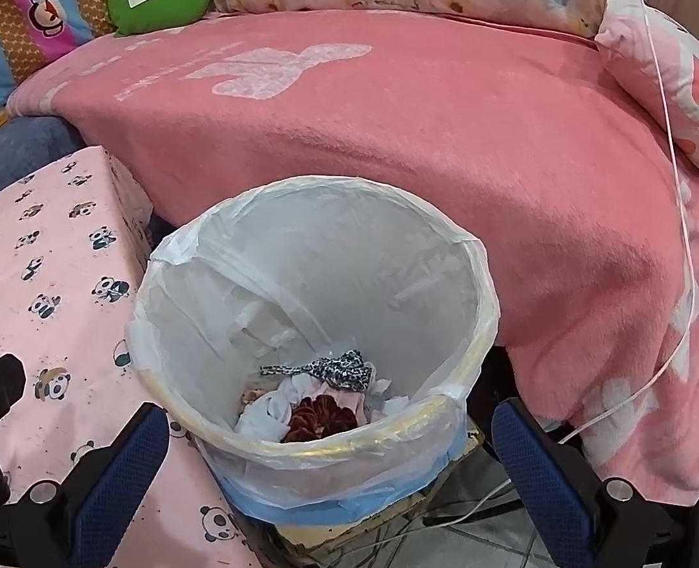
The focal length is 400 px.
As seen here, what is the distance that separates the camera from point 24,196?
15.99 inches

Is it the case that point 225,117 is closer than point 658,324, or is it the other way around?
point 658,324

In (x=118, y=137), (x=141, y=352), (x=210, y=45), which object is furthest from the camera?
(x=210, y=45)

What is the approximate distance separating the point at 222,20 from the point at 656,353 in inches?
46.87

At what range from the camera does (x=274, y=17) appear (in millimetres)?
855

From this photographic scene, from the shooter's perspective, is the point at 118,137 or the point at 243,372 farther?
the point at 118,137

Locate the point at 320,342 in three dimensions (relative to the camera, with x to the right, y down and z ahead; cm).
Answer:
(-3.4, 7.0, 47.4)

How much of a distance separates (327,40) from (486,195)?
19.32 inches

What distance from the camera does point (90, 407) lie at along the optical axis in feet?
0.685

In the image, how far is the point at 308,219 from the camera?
0.366 metres

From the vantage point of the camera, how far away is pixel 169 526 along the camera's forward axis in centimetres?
16.3

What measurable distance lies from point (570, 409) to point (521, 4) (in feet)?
2.694

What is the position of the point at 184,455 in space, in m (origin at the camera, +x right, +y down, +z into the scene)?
(-0.090, 0.094, 0.194)

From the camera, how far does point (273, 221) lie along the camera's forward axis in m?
0.356

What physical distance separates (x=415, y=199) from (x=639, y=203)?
0.714ft

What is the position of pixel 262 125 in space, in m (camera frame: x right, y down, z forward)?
(-0.093, -0.173, 0.408)

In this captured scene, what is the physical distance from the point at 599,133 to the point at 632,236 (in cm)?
17.8

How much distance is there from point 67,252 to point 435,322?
353 millimetres

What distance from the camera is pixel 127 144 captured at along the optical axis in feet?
1.817

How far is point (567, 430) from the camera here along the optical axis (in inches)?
15.35

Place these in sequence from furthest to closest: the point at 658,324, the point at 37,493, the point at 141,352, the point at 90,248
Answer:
the point at 90,248 → the point at 658,324 → the point at 141,352 → the point at 37,493

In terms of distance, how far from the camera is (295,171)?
420mm

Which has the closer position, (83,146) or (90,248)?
(90,248)
